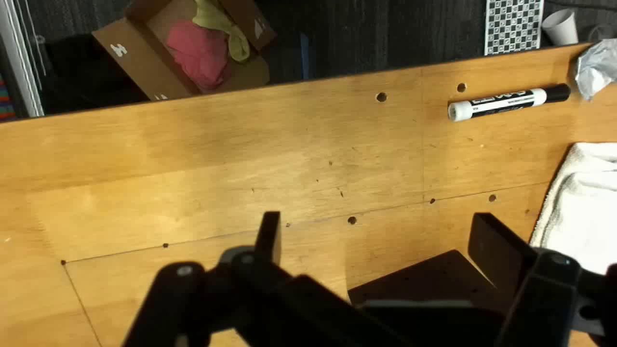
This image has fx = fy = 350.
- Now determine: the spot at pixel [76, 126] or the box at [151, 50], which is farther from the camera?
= box at [151, 50]
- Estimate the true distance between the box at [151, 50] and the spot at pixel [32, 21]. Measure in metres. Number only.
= 0.404
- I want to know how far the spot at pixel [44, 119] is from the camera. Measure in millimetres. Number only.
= 314
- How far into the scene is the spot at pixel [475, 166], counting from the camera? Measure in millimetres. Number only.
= 378
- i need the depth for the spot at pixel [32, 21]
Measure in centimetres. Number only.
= 101.9
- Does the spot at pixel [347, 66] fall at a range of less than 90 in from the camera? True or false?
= True.
